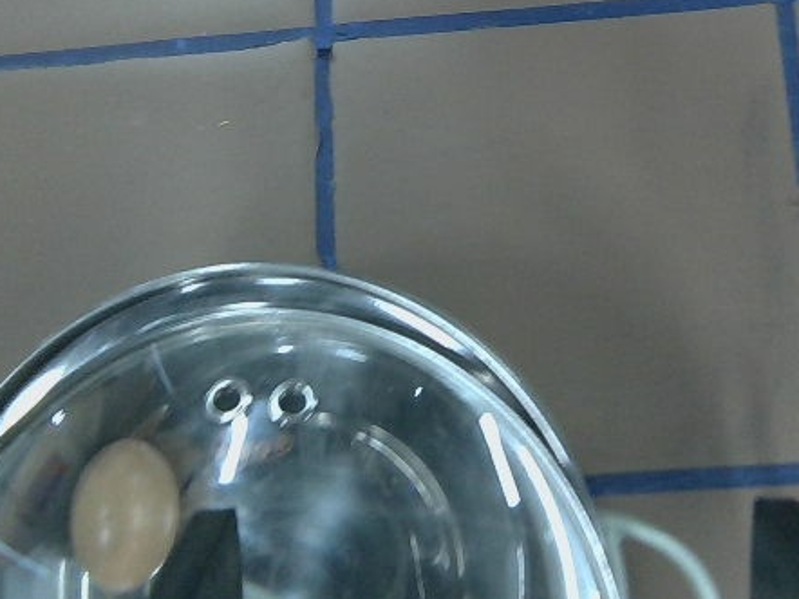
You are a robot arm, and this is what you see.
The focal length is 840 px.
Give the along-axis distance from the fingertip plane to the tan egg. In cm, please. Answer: 17.8
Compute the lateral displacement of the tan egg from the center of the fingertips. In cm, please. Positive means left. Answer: +13.7
